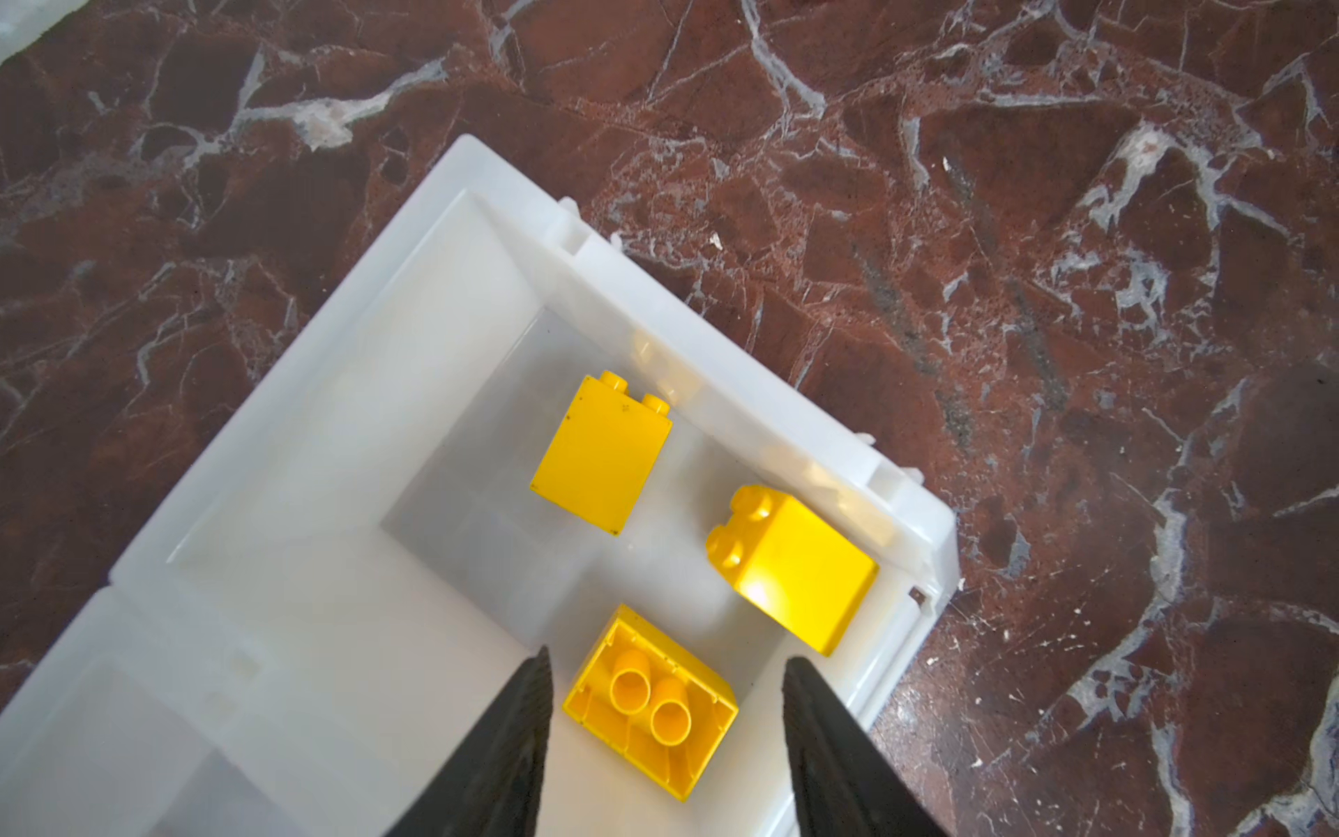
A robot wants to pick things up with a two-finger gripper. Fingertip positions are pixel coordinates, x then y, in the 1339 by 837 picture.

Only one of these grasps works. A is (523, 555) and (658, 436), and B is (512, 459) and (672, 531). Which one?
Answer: B

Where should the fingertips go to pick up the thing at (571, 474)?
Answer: [[540, 444], [655, 515]]

